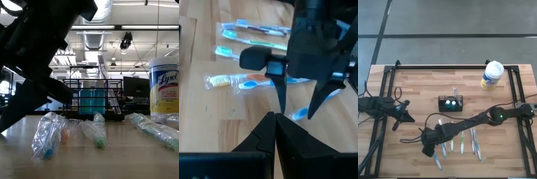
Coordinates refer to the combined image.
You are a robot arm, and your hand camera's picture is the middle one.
1. From the fingertips, how far forward (along the gripper axis) is the orange brush at (258, 77)? Report lengths in millimetres.
roughly 241 mm
2. Gripper needs to go left or right to reach the orange brush at (258, 77)?
left
